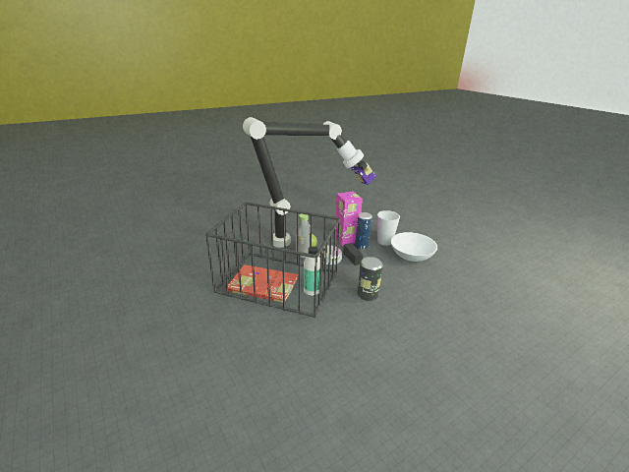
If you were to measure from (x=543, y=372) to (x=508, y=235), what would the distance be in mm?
730

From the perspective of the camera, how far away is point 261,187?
1865 millimetres

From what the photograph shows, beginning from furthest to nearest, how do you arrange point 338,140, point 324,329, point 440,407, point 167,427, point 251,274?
point 338,140, point 251,274, point 324,329, point 440,407, point 167,427

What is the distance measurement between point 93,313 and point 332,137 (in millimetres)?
965

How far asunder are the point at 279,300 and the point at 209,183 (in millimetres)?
1049

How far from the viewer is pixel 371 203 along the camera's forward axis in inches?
67.90

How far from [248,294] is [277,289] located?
91 mm

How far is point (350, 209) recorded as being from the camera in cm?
130.3

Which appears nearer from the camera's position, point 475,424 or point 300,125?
point 475,424

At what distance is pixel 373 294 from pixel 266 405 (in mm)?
454

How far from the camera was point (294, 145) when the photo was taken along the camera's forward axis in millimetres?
2582

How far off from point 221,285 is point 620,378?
3.551 ft

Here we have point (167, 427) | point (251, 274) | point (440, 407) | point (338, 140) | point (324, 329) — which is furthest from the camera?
point (338, 140)

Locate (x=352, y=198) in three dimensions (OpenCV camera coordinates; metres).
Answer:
(0.138, -0.138, 1.300)

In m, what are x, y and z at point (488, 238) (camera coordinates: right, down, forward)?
(0.707, 0.010, 1.448)

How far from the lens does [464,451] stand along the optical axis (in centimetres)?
70.0

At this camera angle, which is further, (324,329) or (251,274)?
(251,274)

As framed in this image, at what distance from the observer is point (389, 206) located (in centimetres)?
170.0

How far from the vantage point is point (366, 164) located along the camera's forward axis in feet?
4.437

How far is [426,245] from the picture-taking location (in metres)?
1.337

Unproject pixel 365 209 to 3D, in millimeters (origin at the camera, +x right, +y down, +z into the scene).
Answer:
(234, -121, 1655)

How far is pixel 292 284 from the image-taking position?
1.129m
